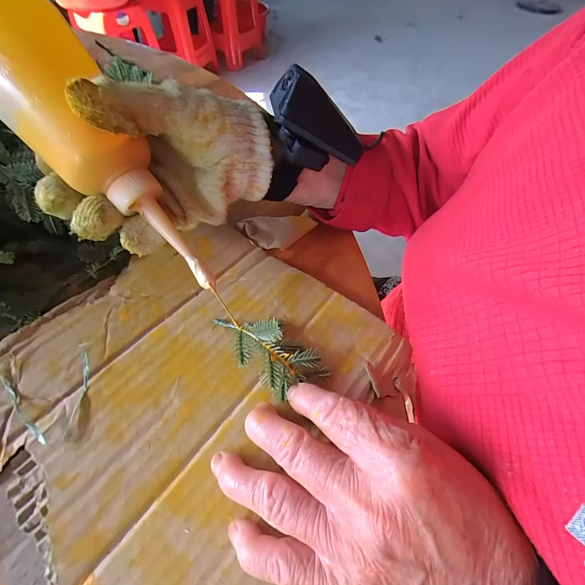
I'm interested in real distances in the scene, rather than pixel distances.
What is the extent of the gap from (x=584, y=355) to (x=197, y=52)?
260.2 cm

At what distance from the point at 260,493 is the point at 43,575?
0.358ft

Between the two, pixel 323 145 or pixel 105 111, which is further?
pixel 323 145

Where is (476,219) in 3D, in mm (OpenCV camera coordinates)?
(116, -46, 195)

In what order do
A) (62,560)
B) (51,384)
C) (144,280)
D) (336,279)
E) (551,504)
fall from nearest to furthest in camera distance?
(551,504)
(62,560)
(51,384)
(144,280)
(336,279)

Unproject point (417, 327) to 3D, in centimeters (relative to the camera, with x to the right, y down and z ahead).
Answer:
(8.8, 2.4, 21.8)

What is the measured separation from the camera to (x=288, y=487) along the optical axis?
13.6 cm

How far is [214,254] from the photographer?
0.253 m

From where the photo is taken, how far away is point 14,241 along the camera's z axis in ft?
0.724

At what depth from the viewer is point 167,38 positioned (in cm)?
203.6

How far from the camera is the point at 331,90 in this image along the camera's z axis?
241.0cm

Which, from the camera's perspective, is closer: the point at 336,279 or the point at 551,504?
the point at 551,504

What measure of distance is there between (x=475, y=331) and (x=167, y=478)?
18.6 cm

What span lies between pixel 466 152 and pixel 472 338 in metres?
0.157

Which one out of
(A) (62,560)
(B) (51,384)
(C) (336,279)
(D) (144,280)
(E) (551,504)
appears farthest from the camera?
(C) (336,279)

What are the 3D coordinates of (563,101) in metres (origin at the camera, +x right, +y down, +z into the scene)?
(0.142, -0.100, 0.163)

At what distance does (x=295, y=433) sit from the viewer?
0.145 meters

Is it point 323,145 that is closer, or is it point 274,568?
point 274,568

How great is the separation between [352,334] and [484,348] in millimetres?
78

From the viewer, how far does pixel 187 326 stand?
0.694 feet

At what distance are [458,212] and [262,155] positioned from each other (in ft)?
0.464

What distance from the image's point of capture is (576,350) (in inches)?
5.24

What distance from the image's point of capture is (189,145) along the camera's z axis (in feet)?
0.645
